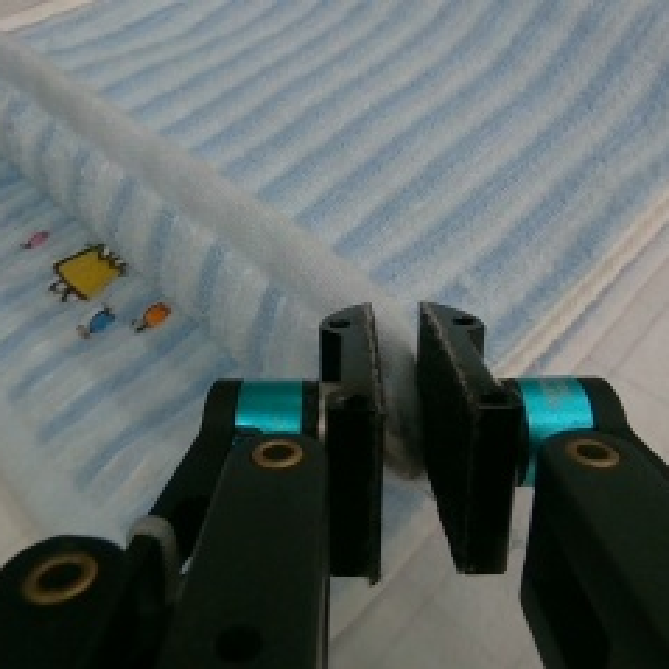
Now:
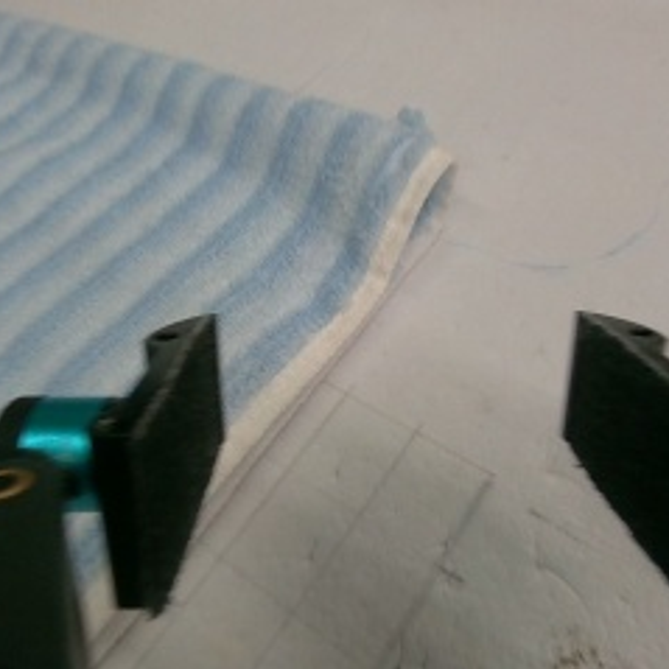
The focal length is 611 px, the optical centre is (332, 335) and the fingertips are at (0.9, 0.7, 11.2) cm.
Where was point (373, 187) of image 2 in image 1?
out of view
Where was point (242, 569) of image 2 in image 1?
[635, 382]
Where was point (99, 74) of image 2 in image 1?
out of view
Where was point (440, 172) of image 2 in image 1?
out of view
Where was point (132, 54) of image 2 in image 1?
out of view
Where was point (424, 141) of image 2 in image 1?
out of view
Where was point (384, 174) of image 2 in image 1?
out of view
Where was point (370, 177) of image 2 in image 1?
out of view
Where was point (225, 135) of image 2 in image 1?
[578, 7]
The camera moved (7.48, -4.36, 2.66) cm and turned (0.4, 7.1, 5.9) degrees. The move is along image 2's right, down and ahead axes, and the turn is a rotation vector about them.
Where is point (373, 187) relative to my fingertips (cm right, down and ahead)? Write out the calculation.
In image 1: out of view, so can't triangulate
Depth ~ 18.0 cm
Right of the camera = (x - centre x) * depth / focal length = (373 - 332) * 18.0 / 611 = 1.2 cm
Down from the camera = (y - centre y) * depth / focal length = (187 - 335) * 18.0 / 611 = -4.4 cm
Offset = (right, down, depth) - fingertips = (1.2, -4.4, 18.0) - (0.9, 0.7, 11.2) = (0.3, -5.1, 6.8) cm
Between the fingers? no
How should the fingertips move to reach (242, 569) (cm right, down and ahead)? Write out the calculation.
In image 1: (635, 382)
Lens distortion: small
Without the rotation = (635, 382) rotated by (-0.4, -7.1, -5.9) degrees = (549, 358)
Disparity in x = 549 - 242 = 307 px
Pixels from centre = 549 - 332 = 217 px
Depth = (focal length * move right - pixels from centre * move ahead) / disparity = (611 * 7.48 - 217 * 2.66) / 307 = (4570.28 - 577.22) / 307 = 3993.06 / 307 = 13.0 cm
Right of the camera = (x - centre x) * depth / focal length = (242 - 332) * 13.0 / 611 = -1.9 cm
Down from the camera = (y - centre y) * depth / focal length = (569 - 335) * 13.0 / 611 = 5.0 cm
Offset = (right, down, depth) - fingertips = (-1.9, 5.0, 13.0) - (0.9, 0.7, 11.2) = (-2.8, 4.3, 1.8) cm
Between the fingers? no
